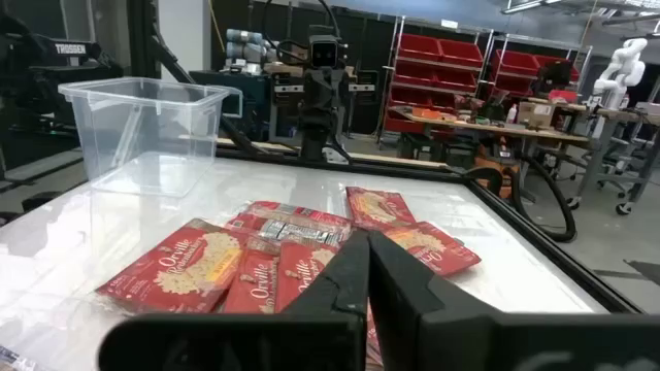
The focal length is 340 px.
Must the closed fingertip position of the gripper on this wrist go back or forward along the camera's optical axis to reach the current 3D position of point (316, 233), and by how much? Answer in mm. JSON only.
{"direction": "forward", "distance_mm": 331}

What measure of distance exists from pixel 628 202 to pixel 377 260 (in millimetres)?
4311

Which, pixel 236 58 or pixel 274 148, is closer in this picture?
pixel 274 148

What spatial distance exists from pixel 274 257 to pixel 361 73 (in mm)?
367

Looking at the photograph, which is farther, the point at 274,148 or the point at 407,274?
the point at 274,148

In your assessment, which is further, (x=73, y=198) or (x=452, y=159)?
(x=452, y=159)

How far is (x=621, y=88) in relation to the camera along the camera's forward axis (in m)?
2.719

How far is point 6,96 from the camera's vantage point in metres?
0.660

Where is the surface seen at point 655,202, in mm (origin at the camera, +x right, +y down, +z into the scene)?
(3601, 175, 3665)

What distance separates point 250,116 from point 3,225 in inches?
93.86

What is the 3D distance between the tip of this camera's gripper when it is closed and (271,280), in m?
0.243

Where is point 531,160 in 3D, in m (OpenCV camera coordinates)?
(1.838, -0.244, 3.037)

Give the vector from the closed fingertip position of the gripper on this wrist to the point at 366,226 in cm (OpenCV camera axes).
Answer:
(3.9, 3.7, 36.1)

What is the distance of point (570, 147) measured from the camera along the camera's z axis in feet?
12.257

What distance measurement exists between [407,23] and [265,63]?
94.83 inches

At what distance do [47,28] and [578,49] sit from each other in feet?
18.908

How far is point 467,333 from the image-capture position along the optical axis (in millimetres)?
42

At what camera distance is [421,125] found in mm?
3322

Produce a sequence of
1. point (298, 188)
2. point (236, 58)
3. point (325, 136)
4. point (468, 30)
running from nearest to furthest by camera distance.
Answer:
point (298, 188)
point (325, 136)
point (236, 58)
point (468, 30)

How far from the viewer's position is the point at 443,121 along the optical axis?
2956 mm

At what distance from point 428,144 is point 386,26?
73.98 inches

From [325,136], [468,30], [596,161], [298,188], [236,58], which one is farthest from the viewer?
[468,30]

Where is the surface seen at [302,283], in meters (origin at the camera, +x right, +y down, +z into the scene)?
(-0.027, 0.092, 0.314)

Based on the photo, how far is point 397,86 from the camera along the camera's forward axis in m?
4.012

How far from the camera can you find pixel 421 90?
4033 millimetres

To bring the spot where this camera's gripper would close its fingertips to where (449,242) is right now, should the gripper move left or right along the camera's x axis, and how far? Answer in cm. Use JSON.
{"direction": "right", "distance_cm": 14.6}

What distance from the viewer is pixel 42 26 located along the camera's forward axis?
2473 millimetres
